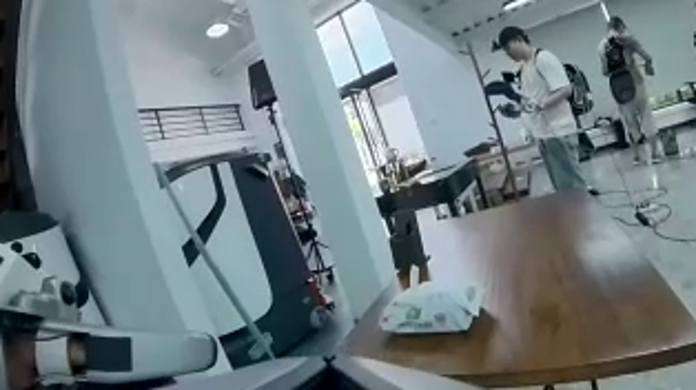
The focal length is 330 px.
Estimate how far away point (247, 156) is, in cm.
169.1
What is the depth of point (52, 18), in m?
1.205
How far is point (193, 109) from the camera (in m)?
7.037
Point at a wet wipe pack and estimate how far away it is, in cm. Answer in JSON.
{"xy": [435, 309], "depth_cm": 54.7}
